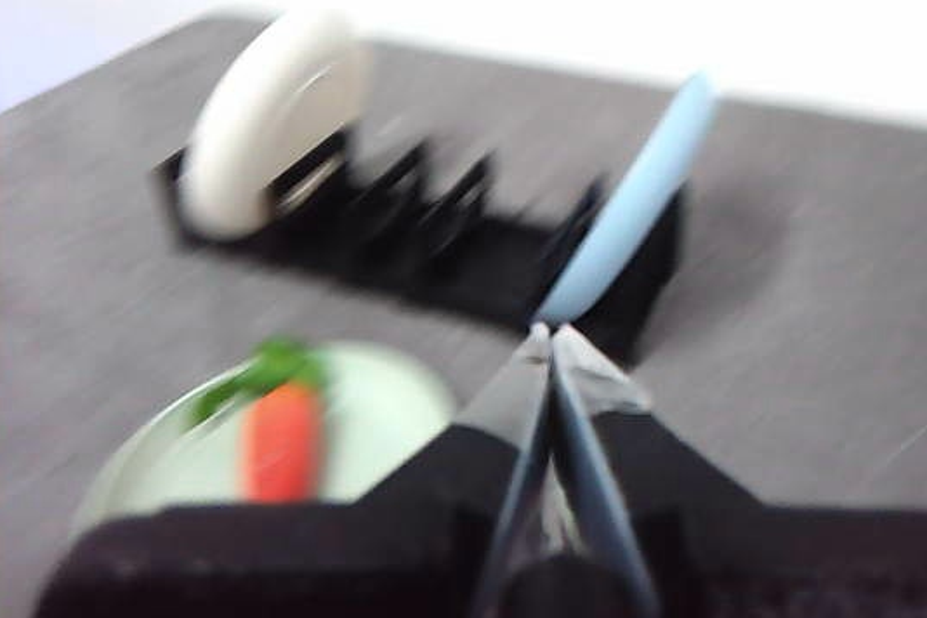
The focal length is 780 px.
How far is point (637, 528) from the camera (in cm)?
7.3
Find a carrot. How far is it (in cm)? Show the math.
Pixel: (280, 453)
Edges: (244, 439), (320, 445)
Size in the image = √((320 - 244)² + (445 - 439)²) = 76 px
Real size ≈ 4.2 cm
Depth = focal length × real size / size in the image = 780 × 4.2 / 76 = 43.1 cm
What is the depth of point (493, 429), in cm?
9.5
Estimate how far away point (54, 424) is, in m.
0.502
